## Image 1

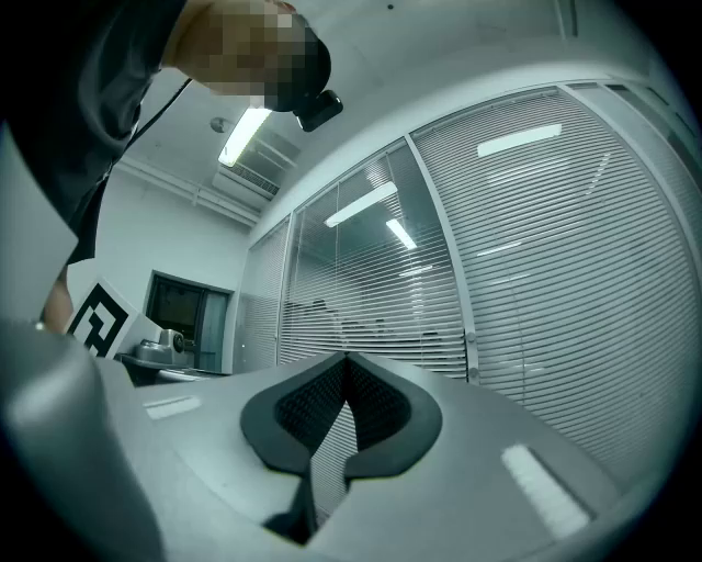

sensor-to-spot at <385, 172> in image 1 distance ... 0.889 metres.
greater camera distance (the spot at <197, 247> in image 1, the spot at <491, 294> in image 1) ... The spot at <197, 247> in image 1.
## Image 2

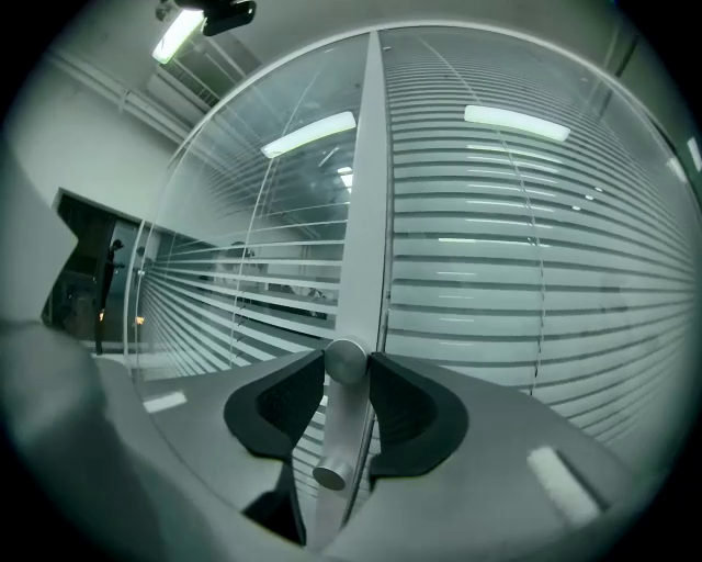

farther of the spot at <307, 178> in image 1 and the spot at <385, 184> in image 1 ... The spot at <307, 178> in image 1.
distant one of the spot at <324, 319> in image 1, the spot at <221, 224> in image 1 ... The spot at <221, 224> in image 1.
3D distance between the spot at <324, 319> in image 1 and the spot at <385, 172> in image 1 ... 0.932 metres.
